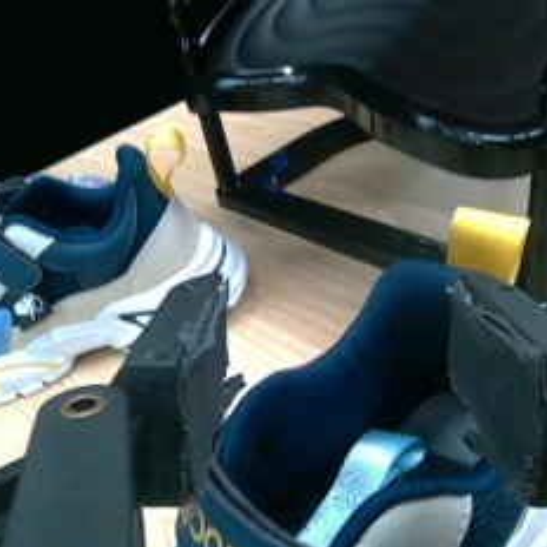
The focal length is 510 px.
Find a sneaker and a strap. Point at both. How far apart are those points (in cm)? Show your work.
Sneaker: pixel (74, 265), depth ≈ 25.4 cm
Strap: pixel (486, 241), depth ≈ 14.1 cm
Offset across the image ≈ 16.3 cm
Depth offset = 25.4 - 14.1 = 11.3 cm
Distance = sqrt(offset across the image^2 + depth offset^2) = sqrt(16.3^2 + 11.3^2) = 19.8 cm
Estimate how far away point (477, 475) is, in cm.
12.0
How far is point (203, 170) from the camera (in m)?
0.471
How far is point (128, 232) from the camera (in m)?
0.258
